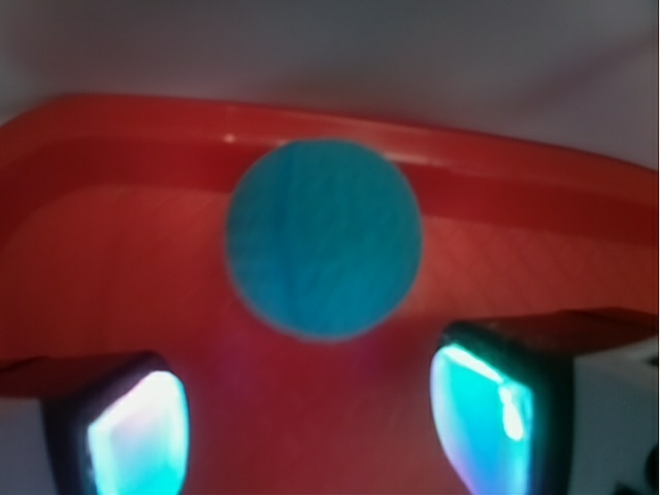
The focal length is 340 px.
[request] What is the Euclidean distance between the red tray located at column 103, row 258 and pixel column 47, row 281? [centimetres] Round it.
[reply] 2
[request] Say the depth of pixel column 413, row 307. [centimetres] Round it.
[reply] 10
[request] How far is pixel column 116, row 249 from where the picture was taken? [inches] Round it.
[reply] 4
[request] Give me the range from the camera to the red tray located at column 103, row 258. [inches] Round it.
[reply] 4
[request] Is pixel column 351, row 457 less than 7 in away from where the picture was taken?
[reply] yes
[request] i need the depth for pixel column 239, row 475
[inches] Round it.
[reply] 4
